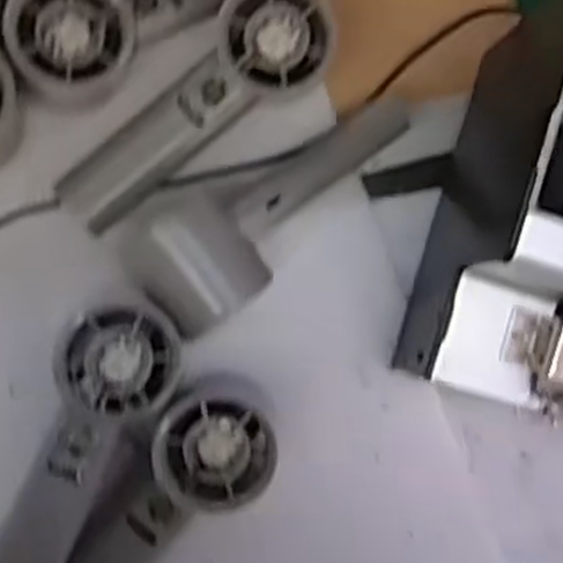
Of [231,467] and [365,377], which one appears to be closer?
[231,467]

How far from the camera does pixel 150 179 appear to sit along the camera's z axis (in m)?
0.463

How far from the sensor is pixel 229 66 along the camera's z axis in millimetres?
449

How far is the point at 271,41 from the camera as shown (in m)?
0.451

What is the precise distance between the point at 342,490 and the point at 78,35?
26.4 centimetres

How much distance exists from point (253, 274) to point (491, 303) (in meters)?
0.114

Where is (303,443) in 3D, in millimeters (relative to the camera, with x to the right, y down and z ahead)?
(12, 86, 492)

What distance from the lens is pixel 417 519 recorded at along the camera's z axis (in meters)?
0.484

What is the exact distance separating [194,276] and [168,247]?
0.019 metres

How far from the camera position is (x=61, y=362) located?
0.428 meters

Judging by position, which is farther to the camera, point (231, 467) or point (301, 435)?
point (301, 435)

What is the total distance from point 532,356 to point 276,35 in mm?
197

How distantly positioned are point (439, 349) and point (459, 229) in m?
0.094

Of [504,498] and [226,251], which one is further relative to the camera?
[504,498]

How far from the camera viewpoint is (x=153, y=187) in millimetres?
465

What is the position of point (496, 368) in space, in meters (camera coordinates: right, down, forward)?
(0.100, 0.040, 0.427)

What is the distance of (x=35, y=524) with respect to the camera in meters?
0.430

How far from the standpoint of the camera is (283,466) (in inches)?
19.30

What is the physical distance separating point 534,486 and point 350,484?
10.5cm

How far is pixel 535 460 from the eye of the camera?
508 mm

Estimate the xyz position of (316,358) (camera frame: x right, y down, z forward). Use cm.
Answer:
(1.9, 4.1, 49.4)
